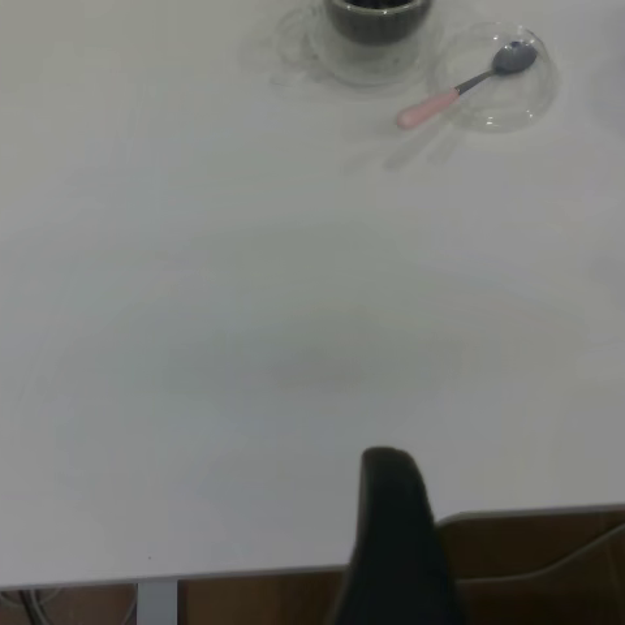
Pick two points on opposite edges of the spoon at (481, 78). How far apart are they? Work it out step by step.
Real size ≈ 11.5 cm
Endpoints: (400, 127), (533, 47)
Size in pixels = sqrt((533 - 400)^2 + (127 - 47)^2) = 155 px
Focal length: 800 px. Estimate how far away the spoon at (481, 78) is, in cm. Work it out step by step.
Depth = focal length * real size / size in pixels = 800 * 11.5 / 155 = 59.4 cm
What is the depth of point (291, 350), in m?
0.506
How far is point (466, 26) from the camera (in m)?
0.604
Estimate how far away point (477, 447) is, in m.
0.471
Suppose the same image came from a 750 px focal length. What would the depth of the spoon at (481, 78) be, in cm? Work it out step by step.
Depth = focal length * real size / size in pixels = 750 * 11.5 / 155 = 55.6 cm
